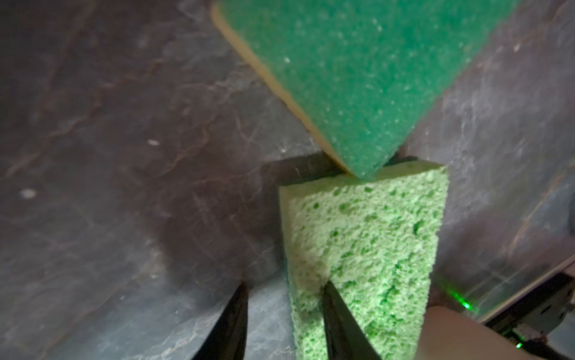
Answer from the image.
The spot at pixel (x=259, y=180) — depth? Roughly is fine. Reply in plain English.

Measured from the camera, the spot at pixel (x=259, y=180) is 0.08 m away.

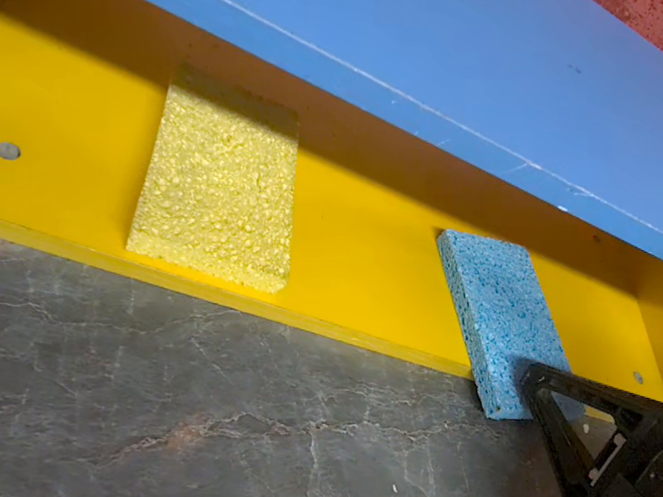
The yellow sponge at (x=216, y=184) — depth? Roughly is fine. Reply in plain English.

Measured from the camera, the yellow sponge at (x=216, y=184) is 0.30 m away.

